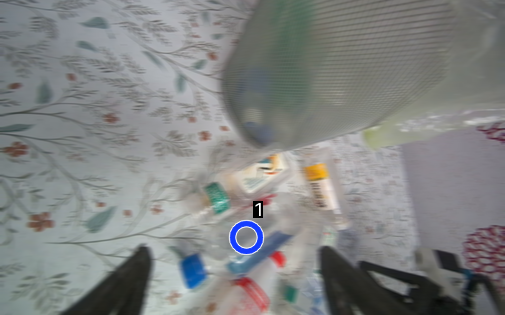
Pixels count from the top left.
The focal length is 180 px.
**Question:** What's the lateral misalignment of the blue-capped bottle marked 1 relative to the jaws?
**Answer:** 12 millimetres to the right.

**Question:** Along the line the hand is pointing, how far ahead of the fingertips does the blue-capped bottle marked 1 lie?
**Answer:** 90 millimetres.

